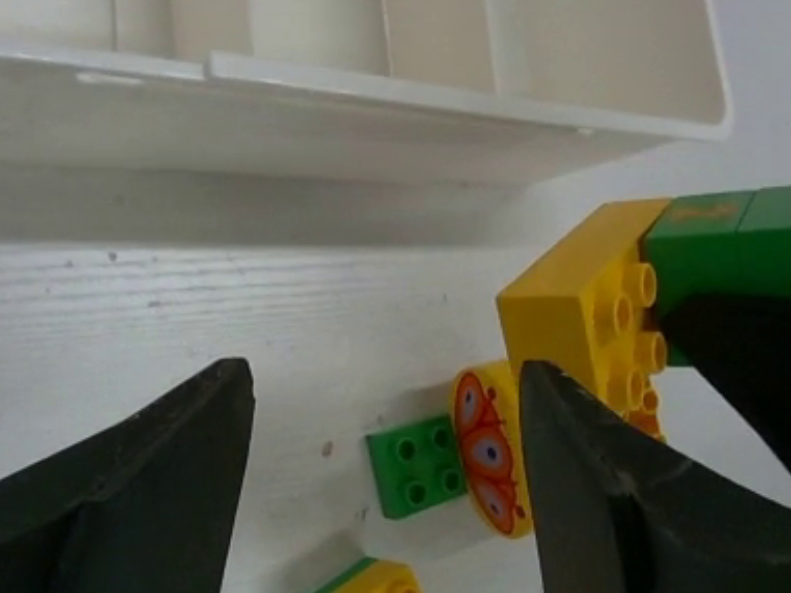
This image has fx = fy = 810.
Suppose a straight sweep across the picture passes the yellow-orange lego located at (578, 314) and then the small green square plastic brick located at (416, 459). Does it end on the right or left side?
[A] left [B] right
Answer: A
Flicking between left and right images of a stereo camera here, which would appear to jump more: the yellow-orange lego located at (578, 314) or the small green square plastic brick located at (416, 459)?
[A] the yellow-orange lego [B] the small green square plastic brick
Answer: A
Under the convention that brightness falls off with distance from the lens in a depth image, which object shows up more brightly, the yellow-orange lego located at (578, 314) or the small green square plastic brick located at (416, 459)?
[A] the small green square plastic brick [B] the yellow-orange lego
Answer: B
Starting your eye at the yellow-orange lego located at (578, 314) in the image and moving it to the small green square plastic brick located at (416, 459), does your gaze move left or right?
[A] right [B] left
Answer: B
